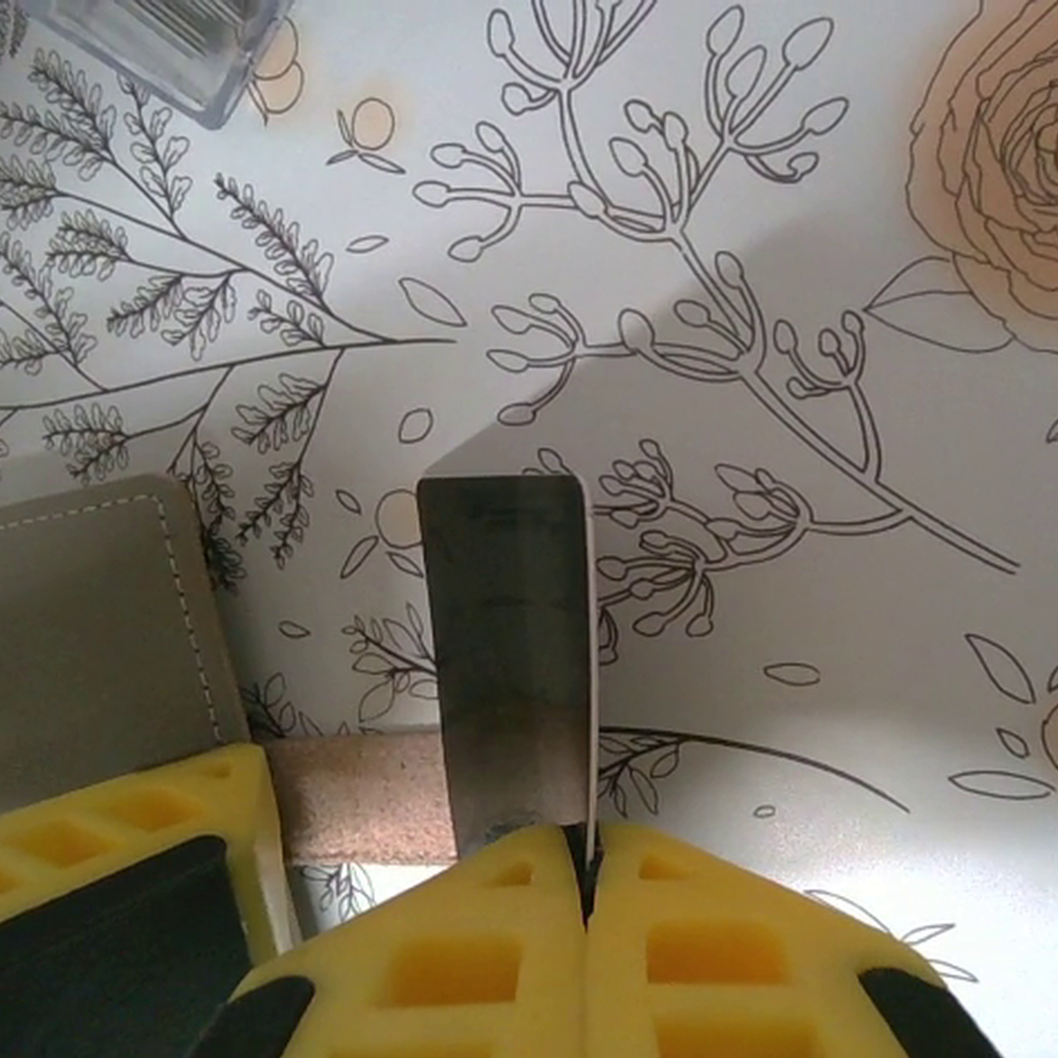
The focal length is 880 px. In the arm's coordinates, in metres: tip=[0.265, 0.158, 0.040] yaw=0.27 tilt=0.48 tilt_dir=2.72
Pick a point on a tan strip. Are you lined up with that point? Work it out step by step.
Tan strip: at (359, 796)
Going straight down, the gripper lands at: (661, 767)
Offset right in the picture ~ -0.049 m
Offset up in the picture ~ -0.010 m
Picture right, in the arm's axes = (cos(yaw), sin(yaw)) = (cos(0.27), sin(0.27)) = (0.964, 0.267)
Picture up, in the arm's axes = (-sin(yaw), cos(yaw)) = (-0.267, 0.964)
Move = offset right * picture right + offset up * picture up = -0.049 * (0.964, 0.267) + (-0.010) * (-0.267, 0.964) = (-0.045, -0.023) m
Goal = tip + move = (0.265, 0.158) + (-0.045, -0.023) = (0.220, 0.135) m
Length of the move = sqrt((-0.045)**2 + (-0.023)**2) = 0.051 m
Lined up (within 0.02 m)? 0.051 >= 0.02, so no
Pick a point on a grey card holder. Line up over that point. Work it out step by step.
Grey card holder: at (41, 639)
Going straight down, the gripper lands at: (661, 767)
Offset right in the picture ~ -0.098 m
Offset up in the picture ~ 0.015 m
Picture right, in the arm's axes = (cos(yaw), sin(yaw)) = (cos(0.27), sin(0.27)) = (0.964, 0.267)
Picture up, in the arm's axes = (-sin(yaw), cos(yaw)) = (-0.267, 0.964)
Move = offset right * picture right + offset up * picture up = -0.098 * (0.964, 0.267) + 0.015 * (-0.267, 0.964) = (-0.098, -0.012) m
Goal = tip + move = (0.265, 0.158) + (-0.098, -0.012) = (0.167, 0.146) m
Length of the move = sqrt((-0.098)**2 + (-0.012)**2) = 0.099 m
Already lined up (within 0.02 m)? 0.099 >= 0.02, so no
